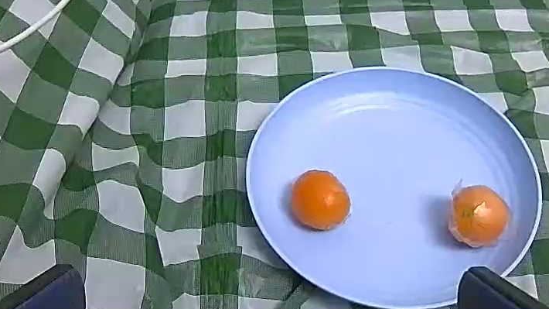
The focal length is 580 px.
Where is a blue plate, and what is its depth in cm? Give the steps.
Position in the image: (393, 111)
Edges: (246, 165), (541, 214)
Apparent span = sqrt((541 - 246)**2 + (214 - 165)**2) = 299 px
Physical span ~ 20.1 cm
Depth = focal length * physical span / apparent span = 580 * 20.1 / 299 = 39.0 cm
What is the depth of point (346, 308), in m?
0.333
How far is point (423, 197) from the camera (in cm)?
38.4
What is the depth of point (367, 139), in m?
0.419
